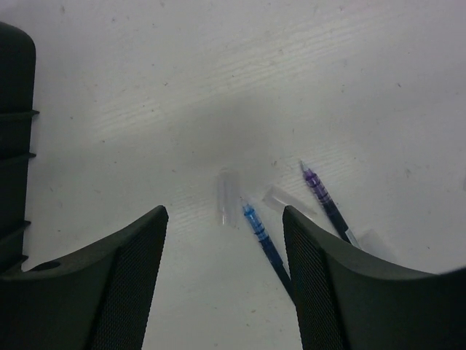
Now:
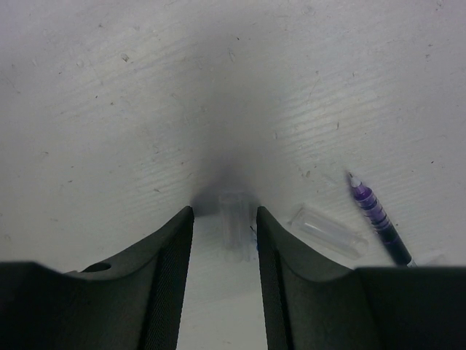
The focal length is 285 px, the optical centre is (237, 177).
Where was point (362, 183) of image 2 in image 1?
[309, 169]
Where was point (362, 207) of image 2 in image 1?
[310, 186]
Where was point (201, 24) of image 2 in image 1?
[211, 66]
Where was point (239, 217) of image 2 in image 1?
[229, 193]
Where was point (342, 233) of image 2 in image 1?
[300, 207]
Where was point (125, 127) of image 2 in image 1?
[158, 126]
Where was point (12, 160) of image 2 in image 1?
[78, 145]
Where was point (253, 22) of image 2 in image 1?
[241, 67]
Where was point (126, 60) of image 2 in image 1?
[164, 84]
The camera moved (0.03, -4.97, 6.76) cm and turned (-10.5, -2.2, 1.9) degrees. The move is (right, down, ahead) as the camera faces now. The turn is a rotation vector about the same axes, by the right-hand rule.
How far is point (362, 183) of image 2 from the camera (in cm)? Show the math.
Same point in image 1: (309, 169)
Lens distortion: small
Without the rotation = (309, 169) rotated by (10.5, 2.2, -1.9) degrees = (321, 113)
Parallax in y = 113 - 183 = -70 px
Pixels from centre = 113 - 177 = -64 px
Depth = (focal length × move down - pixels from centre × move ahead) / parallax = (285 × (-4.97) - (-64) × 6.76) / (-70) = (-1416.45 - (-432.64)) / (-70) = -983.81 / (-70) = 14.1 cm
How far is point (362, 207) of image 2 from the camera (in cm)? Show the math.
Same point in image 1: (310, 186)
Lens distortion: small
Without the rotation = (310, 186) rotated by (10.5, 2.2, -1.9) degrees = (322, 131)
Parallax in y = 131 - 207 = -76 px
Pixels from centre = 131 - 177 = -46 px
Depth = (focal length × move down - pixels from centre × move ahead) / parallax = (285 × (-4.97) - (-46) × 6.76) / (-76) = (-1416.45 - (-310.96)) / (-76) = -1105.49 / (-76) = 14.5 cm
